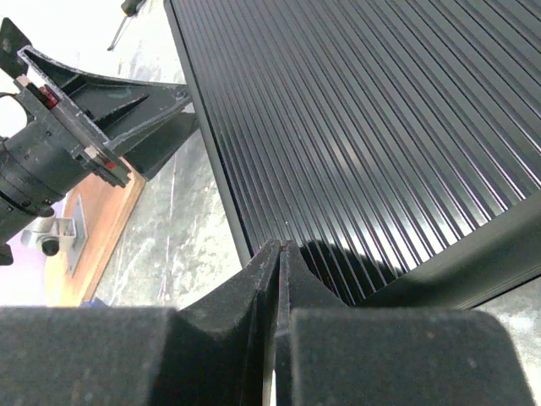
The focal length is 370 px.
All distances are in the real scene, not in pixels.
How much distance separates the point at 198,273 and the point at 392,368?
1.045 ft

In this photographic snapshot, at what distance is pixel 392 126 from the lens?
13.4 centimetres

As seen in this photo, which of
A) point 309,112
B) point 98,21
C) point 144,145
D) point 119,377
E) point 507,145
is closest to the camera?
point 119,377

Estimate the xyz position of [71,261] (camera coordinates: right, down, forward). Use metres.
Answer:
(-0.324, 0.096, 0.619)

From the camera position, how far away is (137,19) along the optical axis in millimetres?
543

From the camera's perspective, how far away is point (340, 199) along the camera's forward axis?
14.4 cm

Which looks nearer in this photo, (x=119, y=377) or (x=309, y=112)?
(x=119, y=377)

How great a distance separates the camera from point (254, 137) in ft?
0.61

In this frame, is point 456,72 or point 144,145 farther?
point 144,145

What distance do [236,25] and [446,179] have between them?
158mm

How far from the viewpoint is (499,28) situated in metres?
0.11

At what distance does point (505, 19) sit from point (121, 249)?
0.48 m

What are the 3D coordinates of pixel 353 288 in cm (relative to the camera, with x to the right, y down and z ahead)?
(3.1, 3.1, 13.2)

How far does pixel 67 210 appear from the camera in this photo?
67.3cm

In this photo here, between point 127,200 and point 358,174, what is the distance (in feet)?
1.26

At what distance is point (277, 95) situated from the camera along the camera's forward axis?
180 millimetres

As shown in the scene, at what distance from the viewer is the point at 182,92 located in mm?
297

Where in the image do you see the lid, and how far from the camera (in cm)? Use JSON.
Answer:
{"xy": [403, 110], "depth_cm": 13.2}
